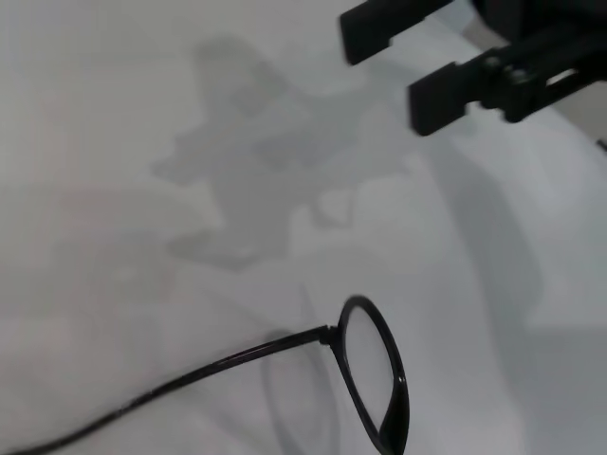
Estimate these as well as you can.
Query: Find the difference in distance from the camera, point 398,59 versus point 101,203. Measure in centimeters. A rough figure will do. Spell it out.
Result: Twenty-one centimetres
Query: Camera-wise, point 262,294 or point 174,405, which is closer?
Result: Point 174,405
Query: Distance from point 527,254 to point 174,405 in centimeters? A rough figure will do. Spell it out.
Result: Twenty-eight centimetres
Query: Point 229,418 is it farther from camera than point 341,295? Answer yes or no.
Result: No
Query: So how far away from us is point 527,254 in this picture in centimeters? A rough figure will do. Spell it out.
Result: Forty-one centimetres
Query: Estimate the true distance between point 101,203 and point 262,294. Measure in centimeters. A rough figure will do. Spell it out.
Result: Eight centimetres
